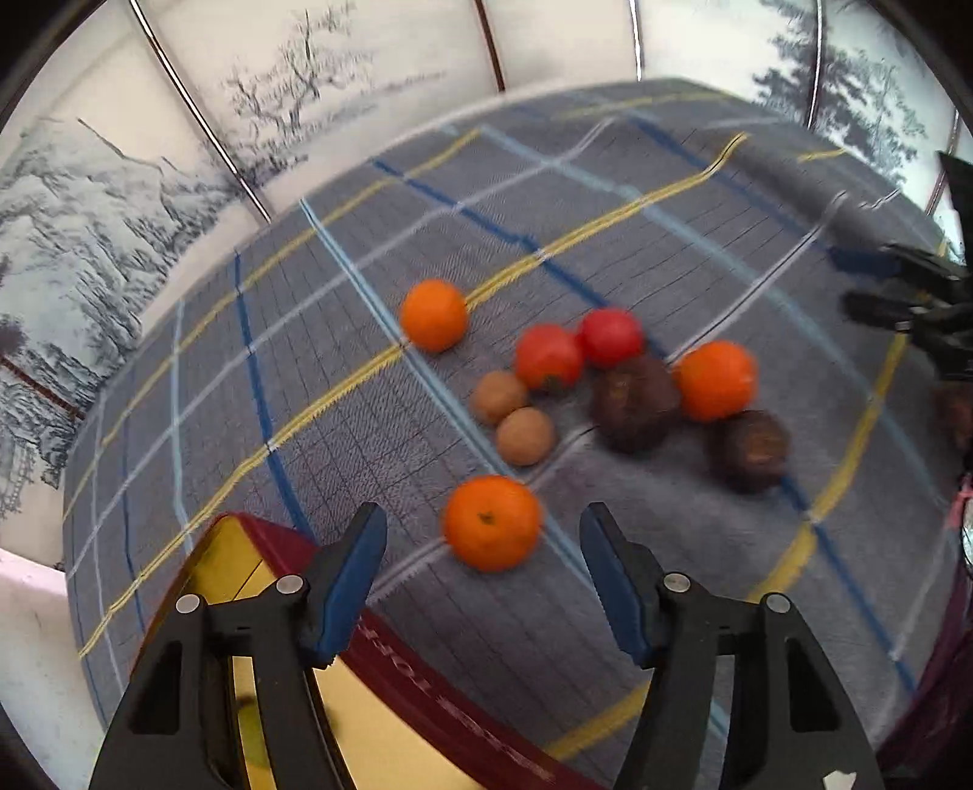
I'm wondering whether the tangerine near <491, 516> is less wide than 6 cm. yep
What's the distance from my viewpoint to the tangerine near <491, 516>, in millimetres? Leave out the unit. 132
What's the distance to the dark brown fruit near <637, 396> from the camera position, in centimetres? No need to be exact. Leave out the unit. 14
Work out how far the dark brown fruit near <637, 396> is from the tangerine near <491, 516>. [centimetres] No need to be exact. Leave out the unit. 7
